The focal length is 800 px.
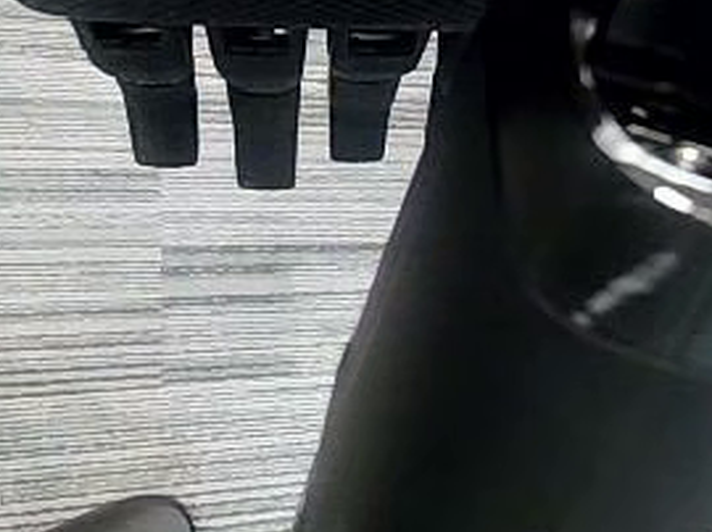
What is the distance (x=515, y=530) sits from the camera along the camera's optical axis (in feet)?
0.246

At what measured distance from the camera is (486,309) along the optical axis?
66 mm

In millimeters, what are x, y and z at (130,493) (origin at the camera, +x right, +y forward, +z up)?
(-155, 574, -155)

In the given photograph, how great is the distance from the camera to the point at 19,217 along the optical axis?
57.4 cm

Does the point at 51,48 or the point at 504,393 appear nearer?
the point at 504,393

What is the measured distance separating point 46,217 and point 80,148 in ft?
0.183

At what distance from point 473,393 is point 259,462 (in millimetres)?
548

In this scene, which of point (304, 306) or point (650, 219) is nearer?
point (650, 219)

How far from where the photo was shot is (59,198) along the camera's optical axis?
58.1 cm

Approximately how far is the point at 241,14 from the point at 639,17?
0.042 m

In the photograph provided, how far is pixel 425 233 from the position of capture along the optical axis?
71mm

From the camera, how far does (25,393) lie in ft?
1.848

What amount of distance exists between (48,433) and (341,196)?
270 millimetres

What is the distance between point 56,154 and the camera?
0.583 meters

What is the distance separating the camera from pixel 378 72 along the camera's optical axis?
0.112m

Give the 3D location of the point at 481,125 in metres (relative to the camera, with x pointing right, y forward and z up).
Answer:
(0.010, 0.063, 0.011)

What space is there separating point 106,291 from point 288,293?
133 mm

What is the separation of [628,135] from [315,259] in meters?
0.572

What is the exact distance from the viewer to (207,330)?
1.964 feet

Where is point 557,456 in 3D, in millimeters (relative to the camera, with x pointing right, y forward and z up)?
(17, 69, -16)

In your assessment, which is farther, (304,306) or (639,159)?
(304,306)
